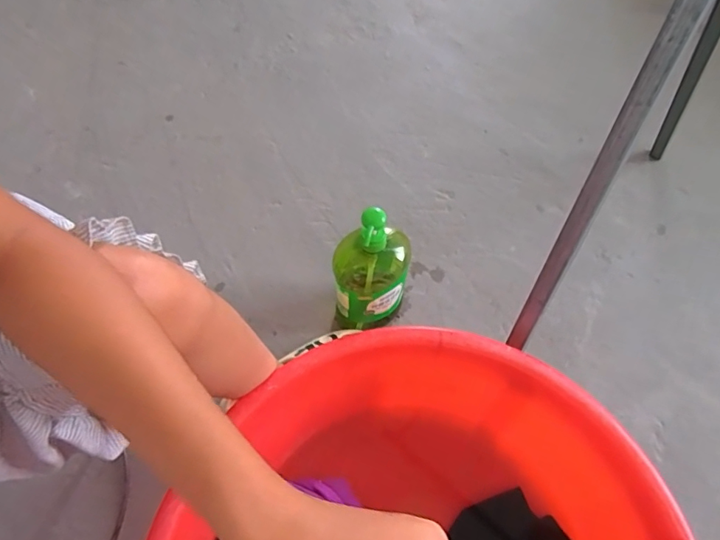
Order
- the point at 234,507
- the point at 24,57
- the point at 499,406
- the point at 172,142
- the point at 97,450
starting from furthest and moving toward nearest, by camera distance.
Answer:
1. the point at 24,57
2. the point at 172,142
3. the point at 499,406
4. the point at 97,450
5. the point at 234,507

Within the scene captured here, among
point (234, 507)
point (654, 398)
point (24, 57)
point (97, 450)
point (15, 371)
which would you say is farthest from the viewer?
point (24, 57)

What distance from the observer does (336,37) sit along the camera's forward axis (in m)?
1.22

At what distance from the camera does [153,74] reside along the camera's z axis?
115.5 cm

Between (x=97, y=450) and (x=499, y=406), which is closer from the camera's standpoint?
(x=97, y=450)

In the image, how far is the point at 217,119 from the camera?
1.07 metres

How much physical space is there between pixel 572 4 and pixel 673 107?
2.137 ft

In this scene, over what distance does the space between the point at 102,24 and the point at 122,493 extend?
115.1cm

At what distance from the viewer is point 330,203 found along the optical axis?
0.95m

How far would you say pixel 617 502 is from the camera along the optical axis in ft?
1.84

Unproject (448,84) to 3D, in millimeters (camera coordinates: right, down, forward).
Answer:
(208, -431, 1119)

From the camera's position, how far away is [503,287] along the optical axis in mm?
856

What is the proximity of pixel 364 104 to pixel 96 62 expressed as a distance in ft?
2.22

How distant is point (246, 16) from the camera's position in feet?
4.12

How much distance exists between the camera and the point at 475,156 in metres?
1.01

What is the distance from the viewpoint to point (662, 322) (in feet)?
2.73

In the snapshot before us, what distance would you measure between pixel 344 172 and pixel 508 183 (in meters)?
0.34

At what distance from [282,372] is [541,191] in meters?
0.66

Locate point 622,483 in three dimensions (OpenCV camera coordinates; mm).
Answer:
(306, 248, 550)

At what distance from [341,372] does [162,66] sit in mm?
939

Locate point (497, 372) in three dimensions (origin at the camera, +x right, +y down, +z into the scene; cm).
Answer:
(17.9, 13.3, 62.0)

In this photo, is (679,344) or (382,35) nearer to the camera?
(679,344)

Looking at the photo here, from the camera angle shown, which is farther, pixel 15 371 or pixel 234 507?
pixel 15 371
